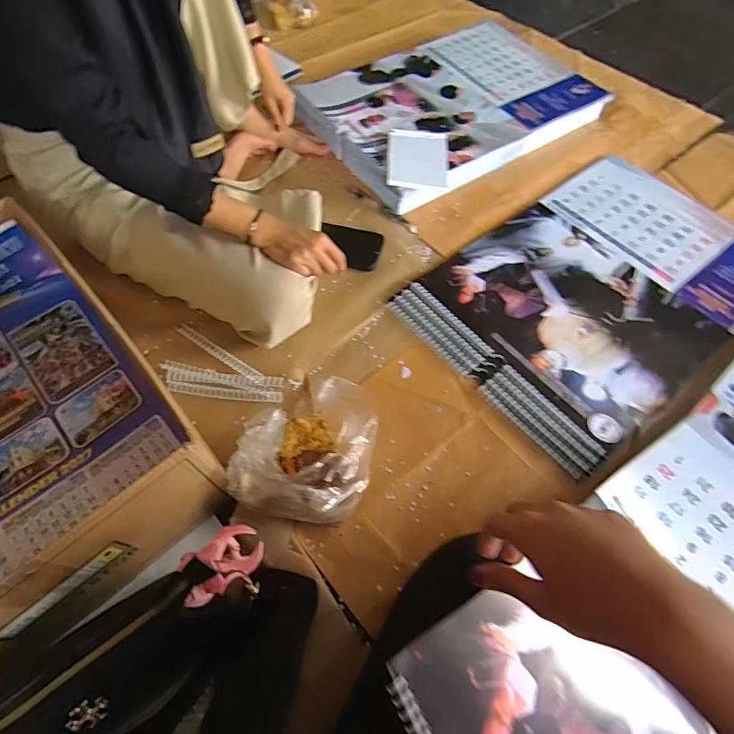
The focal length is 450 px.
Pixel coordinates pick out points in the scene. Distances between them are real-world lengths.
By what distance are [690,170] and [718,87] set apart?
32.0 centimetres

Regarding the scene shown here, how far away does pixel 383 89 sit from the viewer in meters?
0.919

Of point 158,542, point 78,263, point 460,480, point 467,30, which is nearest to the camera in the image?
point 158,542

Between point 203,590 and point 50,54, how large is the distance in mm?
521

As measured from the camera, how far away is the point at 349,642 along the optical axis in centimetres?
48.5

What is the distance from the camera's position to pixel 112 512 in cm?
39.7

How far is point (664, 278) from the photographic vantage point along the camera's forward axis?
73.0 cm

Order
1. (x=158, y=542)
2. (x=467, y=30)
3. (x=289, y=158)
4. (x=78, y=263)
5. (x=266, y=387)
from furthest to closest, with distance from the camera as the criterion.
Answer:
(x=467, y=30), (x=289, y=158), (x=78, y=263), (x=266, y=387), (x=158, y=542)

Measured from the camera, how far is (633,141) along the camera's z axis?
0.916 meters

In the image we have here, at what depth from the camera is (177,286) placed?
656mm

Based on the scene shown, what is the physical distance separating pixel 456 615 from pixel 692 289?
0.660 meters

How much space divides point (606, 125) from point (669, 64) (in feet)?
1.040

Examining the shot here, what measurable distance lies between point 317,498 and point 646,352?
0.524 m

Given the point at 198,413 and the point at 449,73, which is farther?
the point at 449,73

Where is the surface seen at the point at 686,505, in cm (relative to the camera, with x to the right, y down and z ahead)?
(37.5, 16.2, 52.9)

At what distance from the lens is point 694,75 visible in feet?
3.403

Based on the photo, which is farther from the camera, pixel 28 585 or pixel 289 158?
pixel 289 158

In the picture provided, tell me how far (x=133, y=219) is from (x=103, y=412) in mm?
277

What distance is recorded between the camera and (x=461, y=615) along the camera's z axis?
1.138 ft

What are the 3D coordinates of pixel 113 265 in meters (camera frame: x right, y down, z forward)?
(-0.386, -0.155, 0.686)

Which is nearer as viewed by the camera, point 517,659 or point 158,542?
point 517,659

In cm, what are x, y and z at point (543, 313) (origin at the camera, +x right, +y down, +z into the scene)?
(27.4, -8.3, 70.1)

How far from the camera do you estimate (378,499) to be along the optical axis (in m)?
0.562
